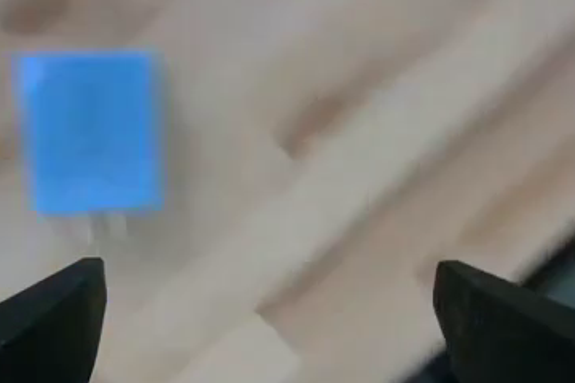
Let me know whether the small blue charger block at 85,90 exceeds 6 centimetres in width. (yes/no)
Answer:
no
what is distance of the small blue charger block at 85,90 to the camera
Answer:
6.8 inches
